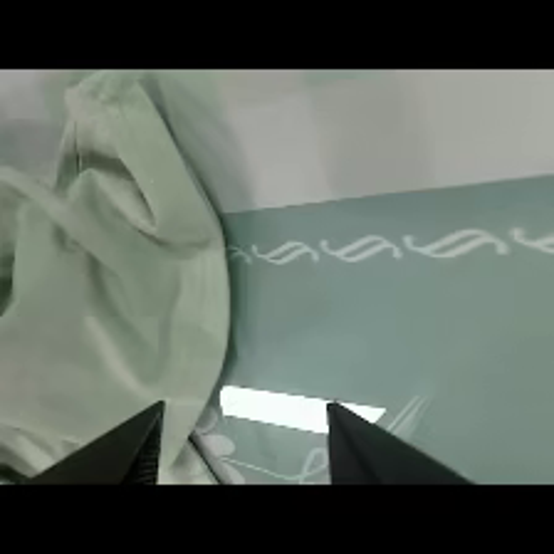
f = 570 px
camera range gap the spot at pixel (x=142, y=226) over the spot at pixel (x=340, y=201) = 7.2 cm.
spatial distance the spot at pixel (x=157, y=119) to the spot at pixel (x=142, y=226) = 5.5 cm.
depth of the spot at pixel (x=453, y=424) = 21.8 cm.
